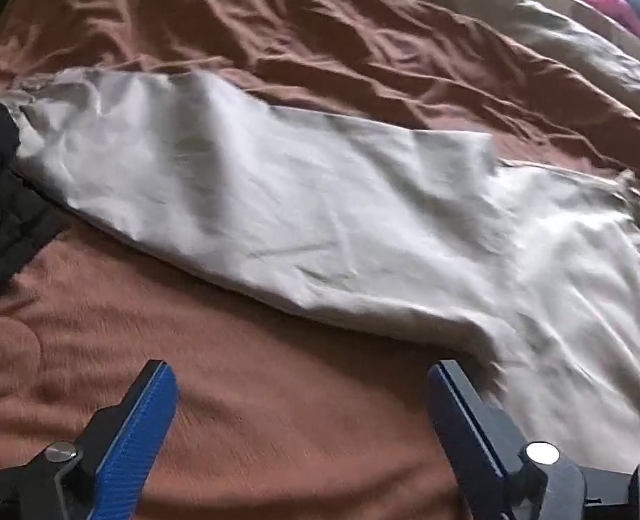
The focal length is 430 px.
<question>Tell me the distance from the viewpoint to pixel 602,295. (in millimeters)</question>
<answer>338 mm.</answer>
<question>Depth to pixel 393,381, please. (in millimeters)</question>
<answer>235 mm.</answer>
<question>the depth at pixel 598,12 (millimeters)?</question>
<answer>1106 mm.</answer>
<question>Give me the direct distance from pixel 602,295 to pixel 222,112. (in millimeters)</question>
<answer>394 mm.</answer>
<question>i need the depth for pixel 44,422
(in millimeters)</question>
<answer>164 mm.</answer>
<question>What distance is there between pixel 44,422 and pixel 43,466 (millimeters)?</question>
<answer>135 mm.</answer>
